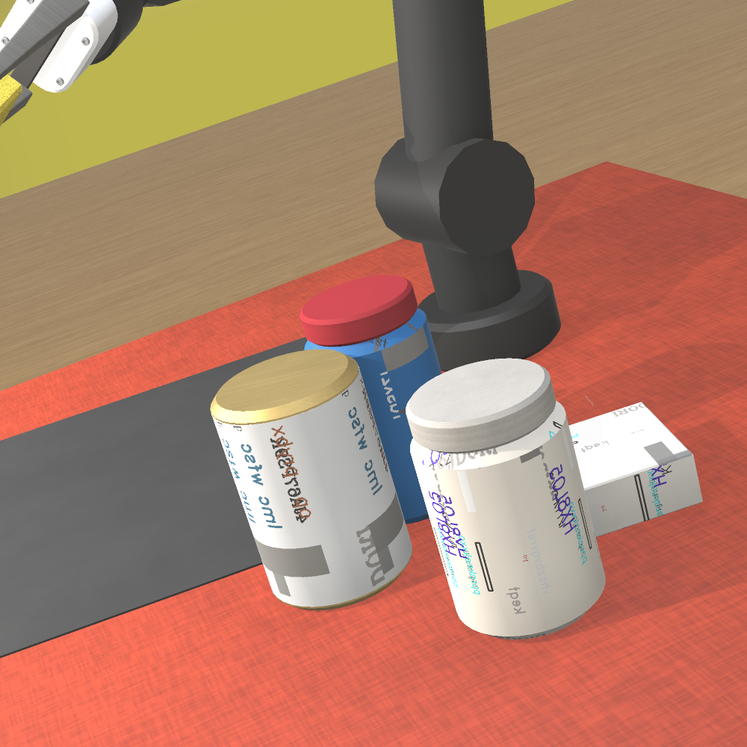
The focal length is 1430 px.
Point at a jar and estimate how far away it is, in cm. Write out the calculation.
Position in the image: (505, 498)
Endpoints: (470, 364), (539, 636)
Apparent size = √((539 - 470)² + (636 - 364)²) = 281 px
True size ≈ 12.2 cm
Distance from the camera = focal length × true size / apparent size = 1430 × 12.2 / 281 = 62.1 cm
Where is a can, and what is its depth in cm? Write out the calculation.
Position in the image: (313, 478)
Endpoints: (274, 357), (356, 603)
Apparent size = √((356 - 274)² + (603 - 357)²) = 259 px
True size ≈ 12.7 cm
Distance from the camera = focal length × true size / apparent size = 1430 × 12.7 / 259 = 70.1 cm
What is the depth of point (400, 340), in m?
0.711
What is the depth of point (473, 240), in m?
0.876
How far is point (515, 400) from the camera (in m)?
0.590
